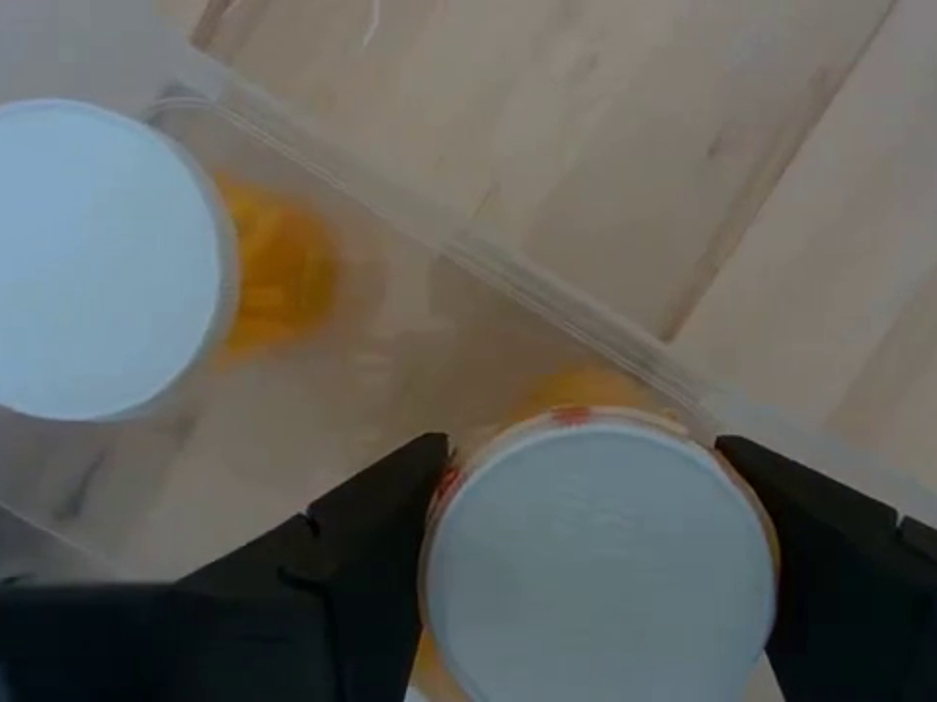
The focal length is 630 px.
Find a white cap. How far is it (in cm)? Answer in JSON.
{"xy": [69, 246], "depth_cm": 8.7}
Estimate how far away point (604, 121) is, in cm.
15.4
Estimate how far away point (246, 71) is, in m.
0.150
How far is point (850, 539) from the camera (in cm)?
6.8
